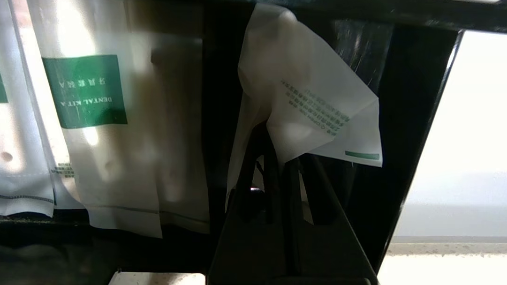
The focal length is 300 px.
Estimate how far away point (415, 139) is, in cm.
12.0
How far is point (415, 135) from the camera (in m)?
0.120
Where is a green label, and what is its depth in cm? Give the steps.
Location: (84, 78)
Opposite edges: (82, 56), (87, 126)
Apparent size = √((87 - 82)² + (126 - 56)²) = 70 px
Physical size ≈ 2.8 cm
Distance from the camera = focal length · physical size / apparent size = 300 · 2.8 / 70 = 12.0 cm
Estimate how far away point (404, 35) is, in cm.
12.0
